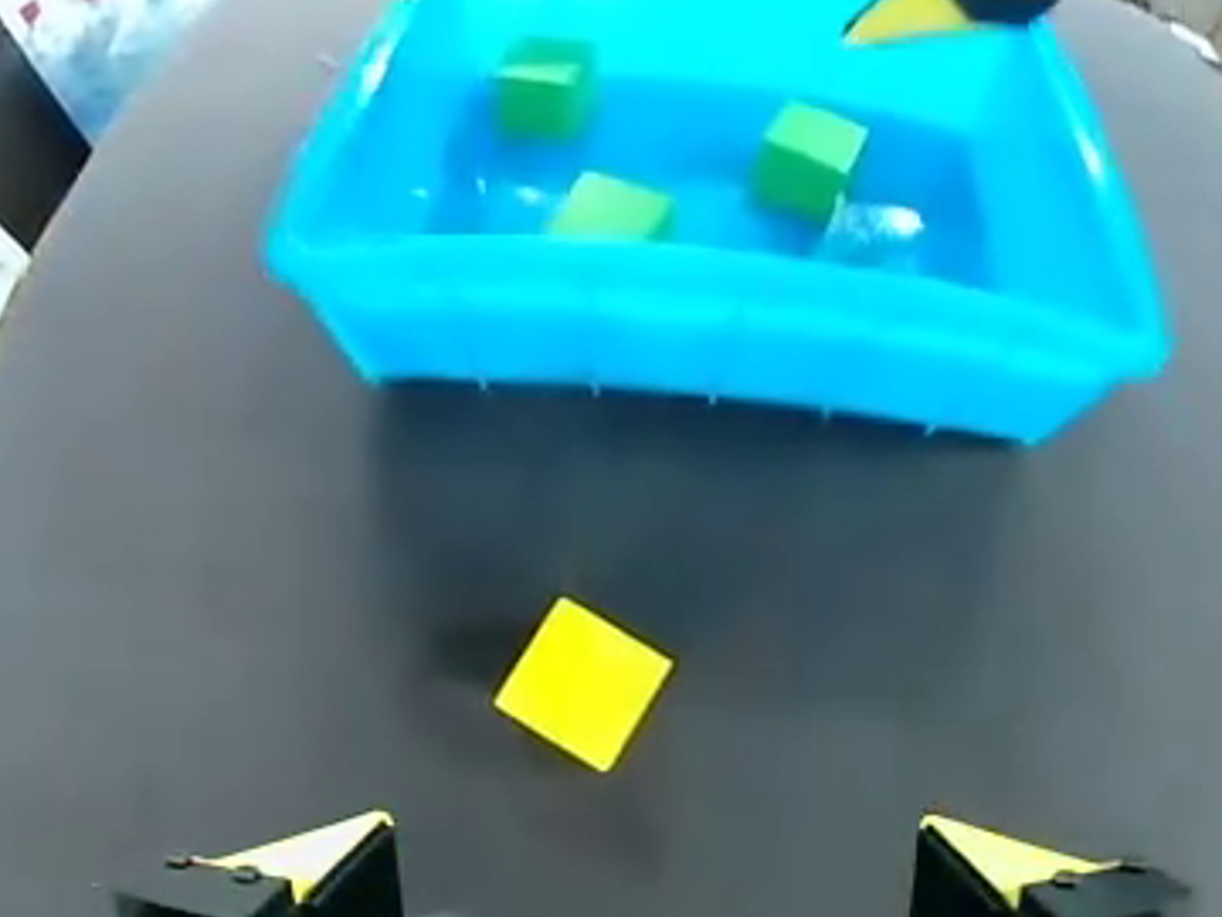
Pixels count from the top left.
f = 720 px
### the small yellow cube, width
3.1 cm

